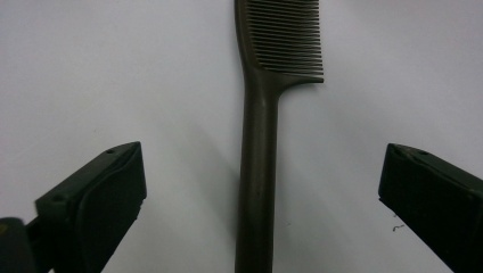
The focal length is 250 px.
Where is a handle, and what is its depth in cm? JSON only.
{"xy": [254, 258], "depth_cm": 11.8}
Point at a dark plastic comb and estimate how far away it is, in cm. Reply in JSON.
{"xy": [277, 24], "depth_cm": 14.4}
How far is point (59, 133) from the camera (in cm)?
14.3
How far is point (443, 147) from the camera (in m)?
0.14
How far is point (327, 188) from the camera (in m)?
0.14
